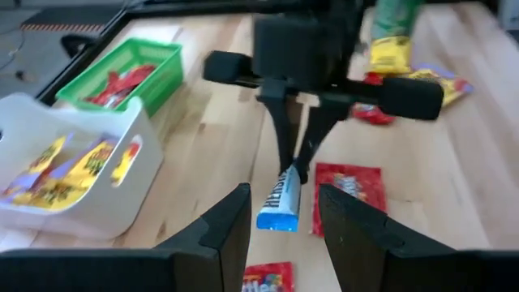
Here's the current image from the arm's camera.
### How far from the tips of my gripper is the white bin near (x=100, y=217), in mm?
About 206 mm.

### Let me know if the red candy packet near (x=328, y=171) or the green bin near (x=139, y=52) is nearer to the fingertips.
The red candy packet.

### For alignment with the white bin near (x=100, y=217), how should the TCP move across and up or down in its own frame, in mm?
157 mm to the left, then 84 mm down.

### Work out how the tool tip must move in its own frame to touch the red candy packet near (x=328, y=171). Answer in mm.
63 mm to the right, then 66 mm down, then 166 mm forward.

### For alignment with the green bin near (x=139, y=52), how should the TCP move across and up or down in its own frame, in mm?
215 mm to the left, then 58 mm up.

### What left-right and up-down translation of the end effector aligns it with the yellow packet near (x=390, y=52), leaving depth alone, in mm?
178 mm to the right, then 58 mm up.

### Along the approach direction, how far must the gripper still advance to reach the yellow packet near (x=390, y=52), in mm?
About 313 mm.

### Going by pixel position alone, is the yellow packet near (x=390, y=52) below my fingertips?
No.

